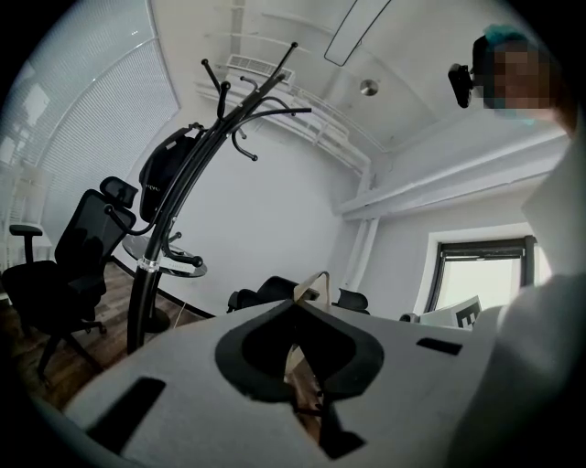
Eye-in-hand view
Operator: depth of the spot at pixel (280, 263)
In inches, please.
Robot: 66.4 inches.
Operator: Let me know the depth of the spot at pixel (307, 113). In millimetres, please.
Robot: 1473 millimetres.
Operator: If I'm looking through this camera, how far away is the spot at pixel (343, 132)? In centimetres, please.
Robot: 159.9 centimetres.
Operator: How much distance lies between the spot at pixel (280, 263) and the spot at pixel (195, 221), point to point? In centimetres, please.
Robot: 117.3 centimetres.
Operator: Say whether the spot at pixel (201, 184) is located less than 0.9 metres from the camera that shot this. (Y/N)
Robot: N.
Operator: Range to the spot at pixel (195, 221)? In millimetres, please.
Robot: 1470 millimetres.
